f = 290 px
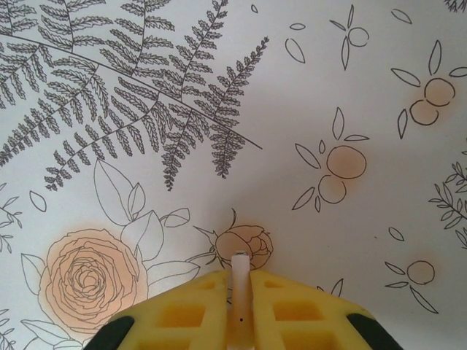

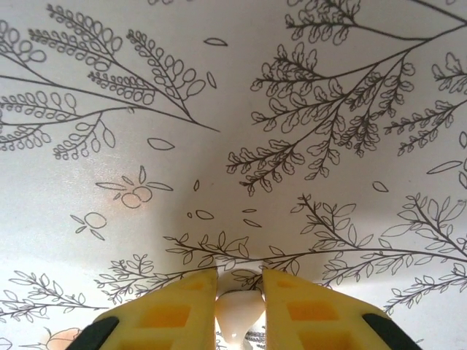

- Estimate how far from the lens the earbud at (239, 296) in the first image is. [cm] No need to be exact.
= 9
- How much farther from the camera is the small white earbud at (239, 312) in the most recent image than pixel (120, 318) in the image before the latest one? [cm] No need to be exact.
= 3
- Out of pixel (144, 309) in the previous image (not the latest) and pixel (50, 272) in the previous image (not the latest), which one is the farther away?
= pixel (50, 272) in the previous image (not the latest)
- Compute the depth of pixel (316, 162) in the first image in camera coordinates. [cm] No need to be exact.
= 10
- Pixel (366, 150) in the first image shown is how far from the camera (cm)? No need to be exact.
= 9
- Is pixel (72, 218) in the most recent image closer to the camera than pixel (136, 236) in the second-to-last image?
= yep
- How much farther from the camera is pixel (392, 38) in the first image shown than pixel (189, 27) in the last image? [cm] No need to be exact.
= 3
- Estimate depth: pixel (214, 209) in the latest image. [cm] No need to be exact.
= 8
